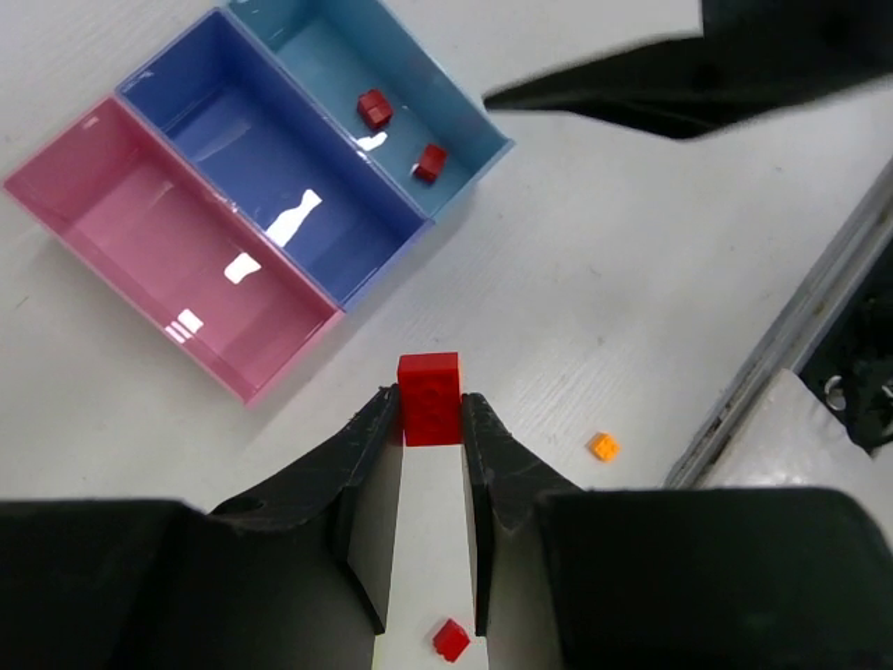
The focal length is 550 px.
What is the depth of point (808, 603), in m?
0.030
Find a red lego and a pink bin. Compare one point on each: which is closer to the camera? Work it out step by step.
Red lego: at (426, 376), depth ~ 14.0 cm
Pink bin: at (106, 187), depth ~ 33.5 cm
Depths: 14.0 < 33.5
Closer: red lego
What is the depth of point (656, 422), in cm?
44.4
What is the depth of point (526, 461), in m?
0.094
